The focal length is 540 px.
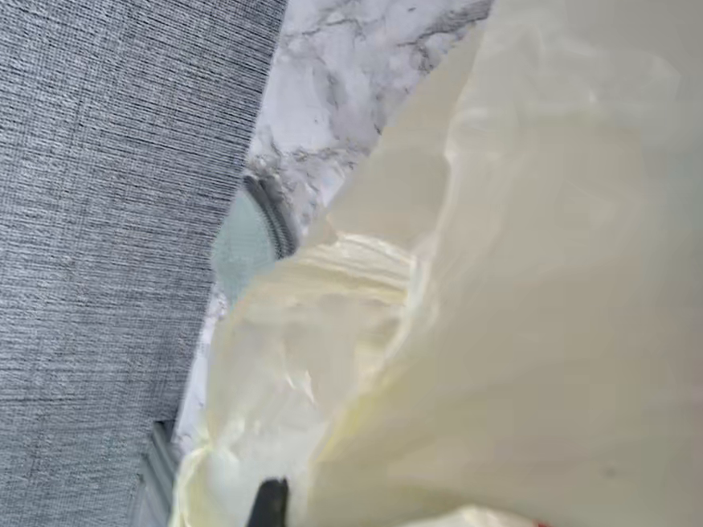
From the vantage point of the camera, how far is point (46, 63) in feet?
1.67

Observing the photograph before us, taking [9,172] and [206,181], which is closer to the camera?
[9,172]

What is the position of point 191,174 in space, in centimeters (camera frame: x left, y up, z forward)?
(20.0, 10.3, 64.1)

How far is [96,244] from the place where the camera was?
1.982 feet

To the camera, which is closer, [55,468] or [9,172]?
[9,172]

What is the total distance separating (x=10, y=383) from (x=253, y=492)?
21.23 inches

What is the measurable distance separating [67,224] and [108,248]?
0.176 ft

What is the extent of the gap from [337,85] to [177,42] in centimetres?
20.9

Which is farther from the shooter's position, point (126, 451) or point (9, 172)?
point (126, 451)

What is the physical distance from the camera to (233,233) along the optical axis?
580 millimetres

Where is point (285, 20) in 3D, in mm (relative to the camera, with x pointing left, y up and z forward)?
(77, 258, 585)

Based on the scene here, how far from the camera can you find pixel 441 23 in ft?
1.38

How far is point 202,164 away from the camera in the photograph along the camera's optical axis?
64.5 centimetres

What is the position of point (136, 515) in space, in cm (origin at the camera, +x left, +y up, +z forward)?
(30.2, -32.1, 74.7)

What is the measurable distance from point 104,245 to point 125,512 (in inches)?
14.61

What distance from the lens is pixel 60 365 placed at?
2.066 feet

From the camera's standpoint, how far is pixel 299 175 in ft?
1.76

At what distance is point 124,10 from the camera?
0.53 meters

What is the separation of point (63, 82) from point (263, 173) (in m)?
0.23

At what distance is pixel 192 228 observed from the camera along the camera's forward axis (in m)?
0.67

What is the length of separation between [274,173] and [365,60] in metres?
0.15
